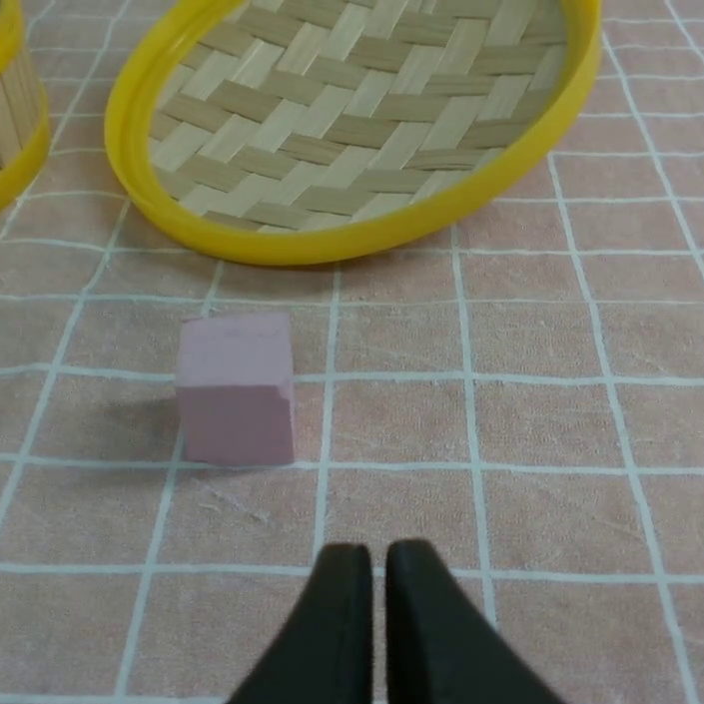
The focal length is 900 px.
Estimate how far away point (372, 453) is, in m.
0.299
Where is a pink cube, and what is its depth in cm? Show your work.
Position in the image: (233, 346)
Edge pixels: (232, 316), (237, 465)
Span in the image = sqrt((237 - 232)^2 + (465 - 316)^2) = 149 px
True span: about 4.9 cm
Distance = focal length * true span / span in the image = 900 * 4.9 / 149 = 29.6 cm
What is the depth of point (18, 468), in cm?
29.7
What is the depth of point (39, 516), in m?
0.284
